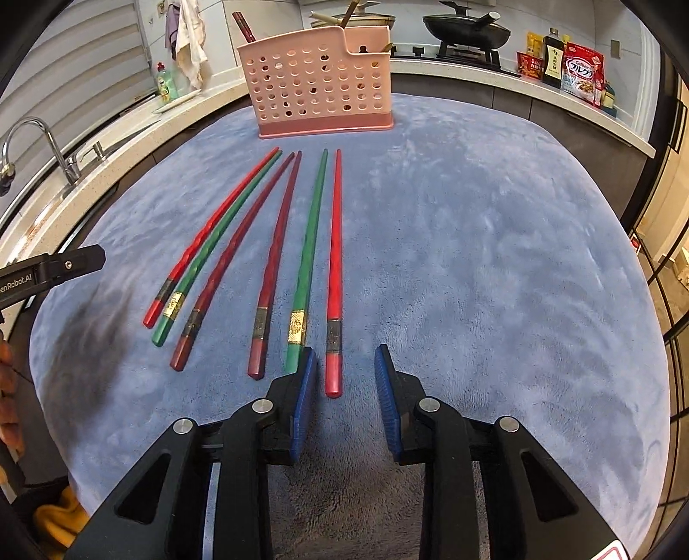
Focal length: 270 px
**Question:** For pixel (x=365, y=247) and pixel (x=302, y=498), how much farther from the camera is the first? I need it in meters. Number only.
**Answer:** 0.082

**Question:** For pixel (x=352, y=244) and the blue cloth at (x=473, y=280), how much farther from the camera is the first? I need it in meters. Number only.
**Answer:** 0.026

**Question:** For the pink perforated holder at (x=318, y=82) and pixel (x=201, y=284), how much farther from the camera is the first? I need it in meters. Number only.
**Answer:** 0.080

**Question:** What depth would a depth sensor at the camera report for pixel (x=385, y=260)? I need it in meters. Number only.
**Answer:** 0.162

